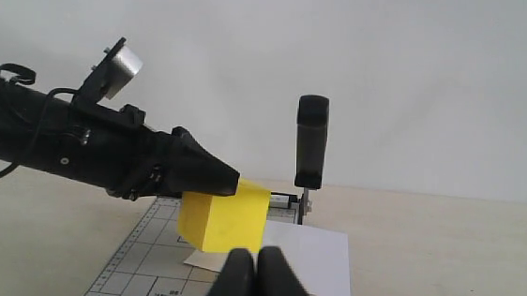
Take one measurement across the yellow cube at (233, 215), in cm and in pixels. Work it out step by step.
True span ≈ 8.3 cm
Opposite edges: (179, 215), (266, 215)
Span in pixels = 266 - 179 = 87 px
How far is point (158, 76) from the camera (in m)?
0.689
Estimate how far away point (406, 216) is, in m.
0.622
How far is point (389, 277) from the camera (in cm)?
49.7
